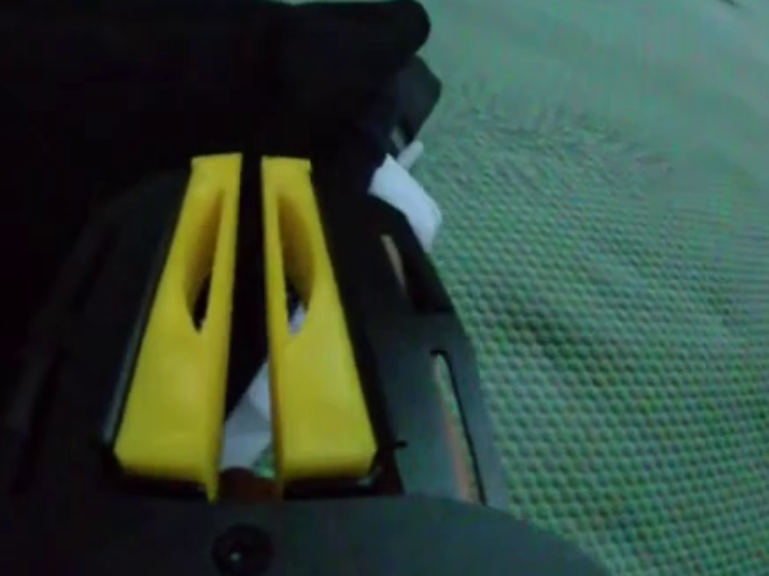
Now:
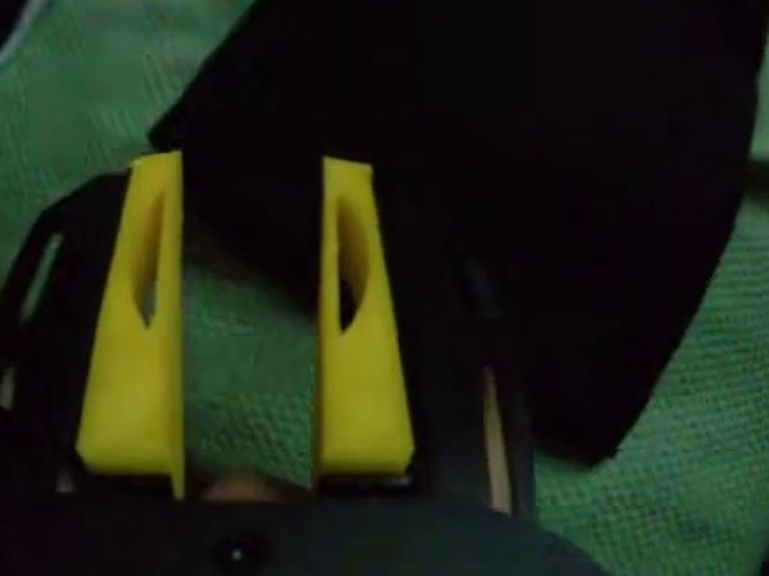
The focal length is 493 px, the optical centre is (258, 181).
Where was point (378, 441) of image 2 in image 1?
on the gripper
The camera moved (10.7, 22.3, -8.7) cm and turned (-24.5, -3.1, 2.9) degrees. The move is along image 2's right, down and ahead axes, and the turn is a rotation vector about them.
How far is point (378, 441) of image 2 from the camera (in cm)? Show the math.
Match in image 1: it moves with the camera, so can't triangulate
Depth ~ 6.2 cm
